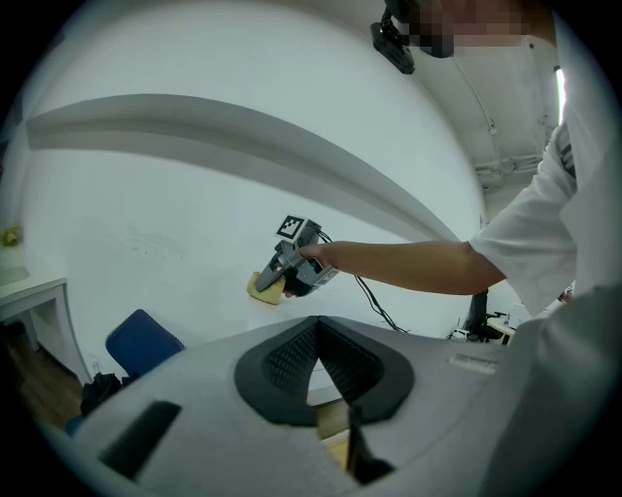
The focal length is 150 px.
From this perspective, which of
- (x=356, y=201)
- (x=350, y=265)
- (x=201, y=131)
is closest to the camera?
(x=350, y=265)

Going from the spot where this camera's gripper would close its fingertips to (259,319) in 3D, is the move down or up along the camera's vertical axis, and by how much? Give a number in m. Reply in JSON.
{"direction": "down", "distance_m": 0.089}

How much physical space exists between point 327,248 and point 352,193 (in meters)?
0.470

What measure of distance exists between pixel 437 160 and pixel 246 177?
1.162 m

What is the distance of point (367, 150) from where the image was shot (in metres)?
0.468

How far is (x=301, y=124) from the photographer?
1.197 ft

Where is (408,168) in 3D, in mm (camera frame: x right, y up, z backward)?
(455, 379, -574)

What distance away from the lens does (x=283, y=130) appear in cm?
38.8

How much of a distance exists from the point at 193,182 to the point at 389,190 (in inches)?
31.31

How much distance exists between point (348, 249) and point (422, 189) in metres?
0.688

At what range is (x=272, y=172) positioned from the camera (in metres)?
0.500

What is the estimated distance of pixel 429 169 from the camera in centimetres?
66.3

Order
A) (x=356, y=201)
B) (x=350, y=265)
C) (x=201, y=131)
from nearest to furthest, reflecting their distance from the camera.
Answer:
1. (x=350, y=265)
2. (x=201, y=131)
3. (x=356, y=201)

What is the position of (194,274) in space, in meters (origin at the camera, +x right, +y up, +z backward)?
(-0.398, -0.089, -0.414)

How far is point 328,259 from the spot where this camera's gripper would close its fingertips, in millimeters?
179

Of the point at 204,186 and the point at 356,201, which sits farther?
the point at 356,201

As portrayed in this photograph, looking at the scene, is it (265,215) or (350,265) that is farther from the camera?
(265,215)

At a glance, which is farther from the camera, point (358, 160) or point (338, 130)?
point (358, 160)

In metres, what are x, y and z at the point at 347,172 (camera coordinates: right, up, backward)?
(0.144, 0.317, -0.565)

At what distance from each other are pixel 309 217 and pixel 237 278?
0.350 meters

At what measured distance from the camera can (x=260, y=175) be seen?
0.484 m

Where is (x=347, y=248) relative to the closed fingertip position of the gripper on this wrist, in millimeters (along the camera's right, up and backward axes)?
(57, 53, -162)

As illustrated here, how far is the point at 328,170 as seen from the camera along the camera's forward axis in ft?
1.909

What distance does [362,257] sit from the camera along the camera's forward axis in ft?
0.826

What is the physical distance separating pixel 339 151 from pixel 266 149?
10.72 inches

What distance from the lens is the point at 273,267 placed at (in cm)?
30.3

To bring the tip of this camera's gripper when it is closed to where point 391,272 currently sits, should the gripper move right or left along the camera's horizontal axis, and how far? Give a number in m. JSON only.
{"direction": "right", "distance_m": 0.122}
